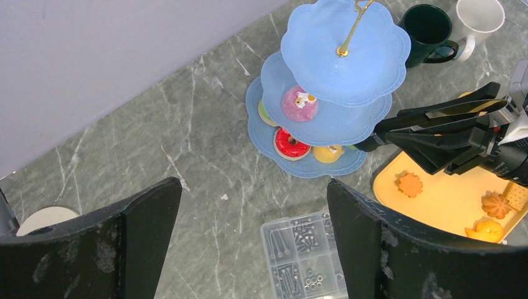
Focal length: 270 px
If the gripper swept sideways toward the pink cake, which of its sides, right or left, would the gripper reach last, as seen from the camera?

right

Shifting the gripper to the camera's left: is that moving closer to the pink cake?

no

